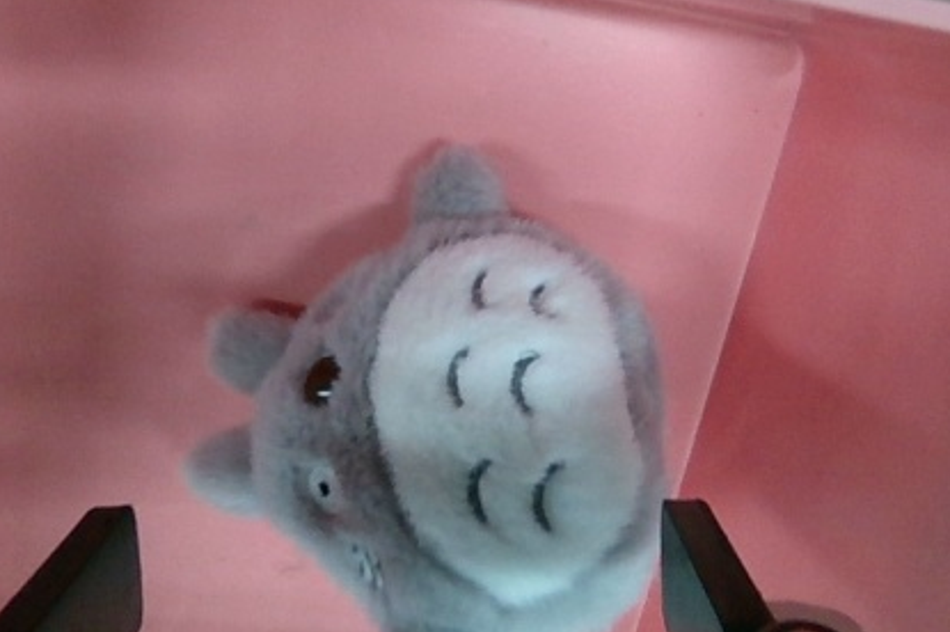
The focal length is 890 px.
Query: Would it be wrong to say the part of the pink bin at pixel (69, 90) is in the left half of the picture?
Result: No
Query: If air were blown at the pink bin at pixel (69, 90) from the outside inward toward the photo's middle, which way would the pink bin at pixel (69, 90) be pushed, right or left?
Result: Right
